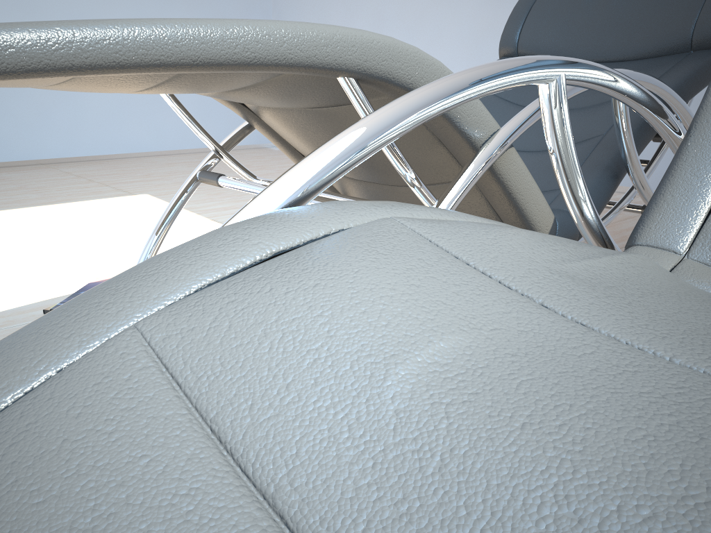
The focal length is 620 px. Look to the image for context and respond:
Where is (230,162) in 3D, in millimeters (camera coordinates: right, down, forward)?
(-301, -251, 1488)

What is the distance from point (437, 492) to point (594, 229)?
28.6 inches

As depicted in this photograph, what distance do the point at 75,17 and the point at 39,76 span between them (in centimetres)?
507

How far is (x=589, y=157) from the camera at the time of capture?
58.0 inches

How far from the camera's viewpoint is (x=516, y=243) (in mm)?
424

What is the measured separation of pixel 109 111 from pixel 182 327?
5.54 metres

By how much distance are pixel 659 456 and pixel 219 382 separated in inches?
7.1

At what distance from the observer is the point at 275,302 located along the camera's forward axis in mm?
316

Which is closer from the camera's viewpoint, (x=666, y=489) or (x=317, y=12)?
(x=666, y=489)

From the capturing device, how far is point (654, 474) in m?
0.20

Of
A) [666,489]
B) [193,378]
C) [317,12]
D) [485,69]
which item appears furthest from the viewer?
[317,12]

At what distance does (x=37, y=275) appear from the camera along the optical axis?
2.12 metres

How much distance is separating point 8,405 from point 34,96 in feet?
17.6

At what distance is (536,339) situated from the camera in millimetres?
297

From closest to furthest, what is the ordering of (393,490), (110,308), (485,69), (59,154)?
(393,490)
(110,308)
(485,69)
(59,154)

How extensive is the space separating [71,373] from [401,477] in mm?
171

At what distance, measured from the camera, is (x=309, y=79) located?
93cm

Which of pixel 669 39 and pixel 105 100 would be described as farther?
pixel 105 100

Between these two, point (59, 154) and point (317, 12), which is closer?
point (59, 154)

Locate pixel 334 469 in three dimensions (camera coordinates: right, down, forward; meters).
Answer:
(-0.01, 0.08, 0.24)

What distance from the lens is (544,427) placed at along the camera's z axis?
0.23 metres

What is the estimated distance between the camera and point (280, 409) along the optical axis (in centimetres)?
26

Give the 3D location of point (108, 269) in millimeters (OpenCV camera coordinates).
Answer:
(-879, 11, 2193)
